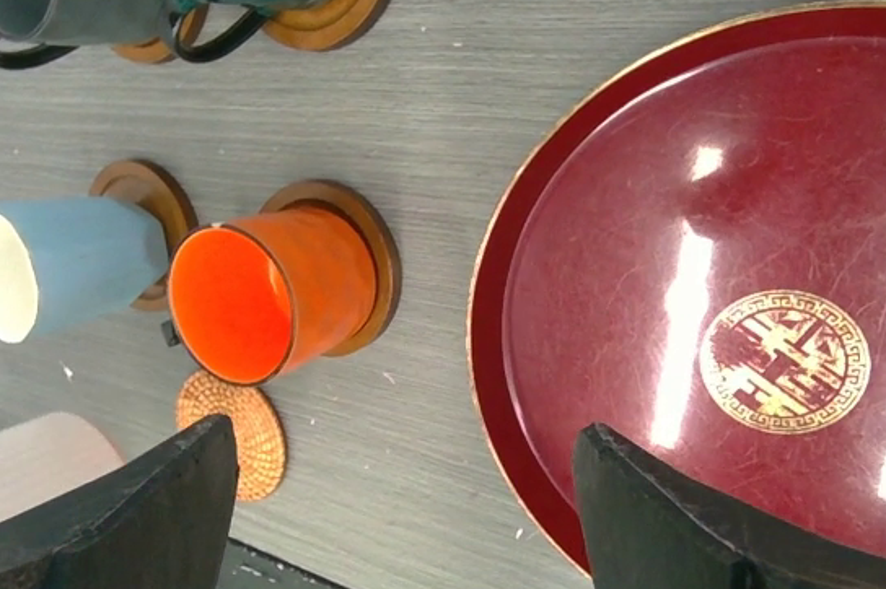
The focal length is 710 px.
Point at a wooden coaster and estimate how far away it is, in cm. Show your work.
Location: (256, 414)
Edges: (192, 375), (279, 482)
Span in the image = √((279 - 192)² + (482 - 375)²) = 138 px
Actual span ≈ 10.5 cm
Depth = focal length · actual span / span in the image = 710 · 10.5 / 138 = 54.0 cm
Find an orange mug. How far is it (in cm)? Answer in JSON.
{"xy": [285, 272], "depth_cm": 34.2}
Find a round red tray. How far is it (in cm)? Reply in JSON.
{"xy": [798, 267], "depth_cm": 31.1}
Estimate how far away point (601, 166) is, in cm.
34.0
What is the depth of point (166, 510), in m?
0.106
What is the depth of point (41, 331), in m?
0.424
